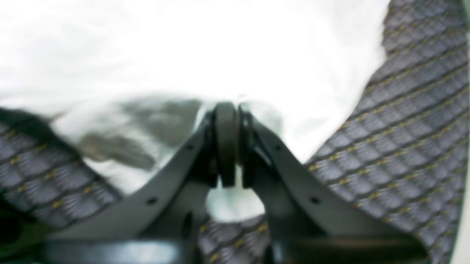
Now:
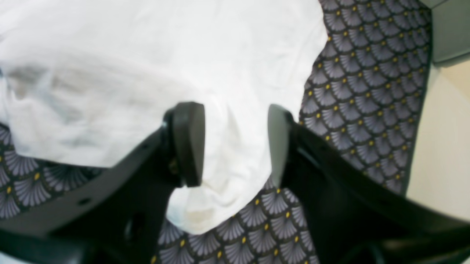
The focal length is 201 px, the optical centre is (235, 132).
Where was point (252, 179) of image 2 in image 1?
[339, 103]
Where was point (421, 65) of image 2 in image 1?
out of view
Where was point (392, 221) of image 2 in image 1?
on the gripper
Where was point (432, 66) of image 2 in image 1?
out of view
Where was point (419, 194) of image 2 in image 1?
out of view
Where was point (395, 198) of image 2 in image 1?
on the gripper
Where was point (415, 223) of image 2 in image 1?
on the gripper
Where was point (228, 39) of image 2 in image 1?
out of view
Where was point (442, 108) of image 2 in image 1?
out of view
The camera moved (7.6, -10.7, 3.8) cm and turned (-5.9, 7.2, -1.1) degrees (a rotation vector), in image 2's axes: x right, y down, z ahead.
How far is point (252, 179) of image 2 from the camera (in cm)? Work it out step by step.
In image 1: (339, 103)
Lens distortion: small
Corrected for the turn = (339, 103) rotated by (5.9, -7.2, 1.1) degrees = (311, 85)
Shift in y = 85 - 179 = -94 px
Pixels from centre = 85 - 132 = -47 px
Depth = (focal length · move down - pixels from centre · move ahead) / shift = (201 · (-10.7) - (-47) · 3.8) / (-94) = (-2150.7 - (-178.6)) / (-94) = -1972.1 / (-94) = 21.0 cm
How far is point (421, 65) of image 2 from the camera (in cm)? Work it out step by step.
In image 1: out of view, so can't triangulate
Depth ≈ 28.7 cm
